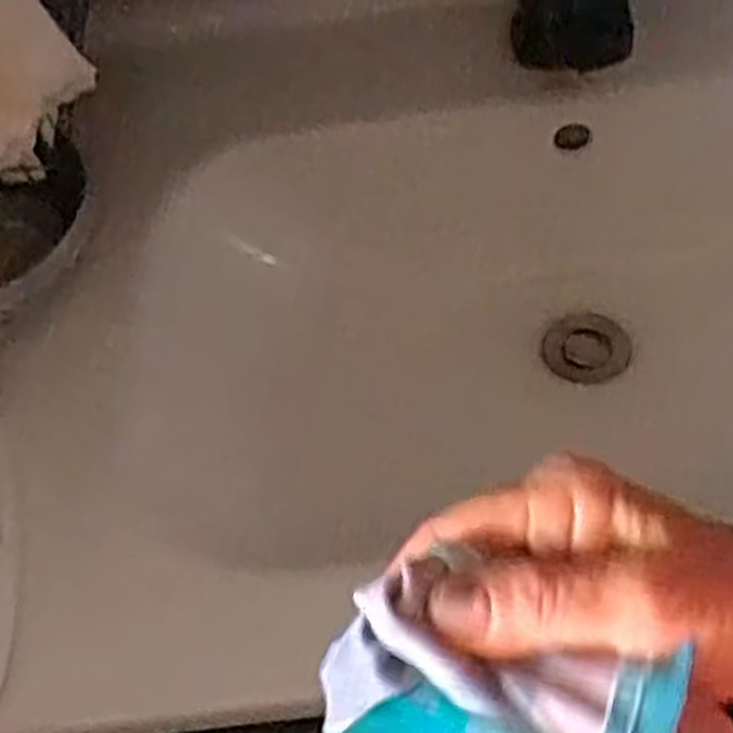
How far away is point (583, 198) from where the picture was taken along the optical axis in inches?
26.51

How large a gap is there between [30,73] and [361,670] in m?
0.271

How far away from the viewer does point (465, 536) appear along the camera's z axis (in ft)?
0.856

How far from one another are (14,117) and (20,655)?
22.2 centimetres

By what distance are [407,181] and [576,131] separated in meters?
0.117

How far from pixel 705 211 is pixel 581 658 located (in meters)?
0.487

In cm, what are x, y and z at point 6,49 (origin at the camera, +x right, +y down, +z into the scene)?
(-12.9, -11.5, 39.9)

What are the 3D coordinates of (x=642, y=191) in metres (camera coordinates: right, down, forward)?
(0.188, -0.117, 0.664)

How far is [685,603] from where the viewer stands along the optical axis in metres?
0.244

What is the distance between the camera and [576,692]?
238 millimetres

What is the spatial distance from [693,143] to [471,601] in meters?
0.484

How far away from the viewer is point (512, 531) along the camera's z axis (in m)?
0.260

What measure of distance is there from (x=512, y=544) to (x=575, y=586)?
2.5 cm

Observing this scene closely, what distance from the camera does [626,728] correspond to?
0.756 ft

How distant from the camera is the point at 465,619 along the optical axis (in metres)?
0.241

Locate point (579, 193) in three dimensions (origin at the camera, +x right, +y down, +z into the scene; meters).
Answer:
(0.146, -0.115, 0.670)

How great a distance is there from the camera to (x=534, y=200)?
2.232 ft

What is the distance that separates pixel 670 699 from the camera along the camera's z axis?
0.773 feet
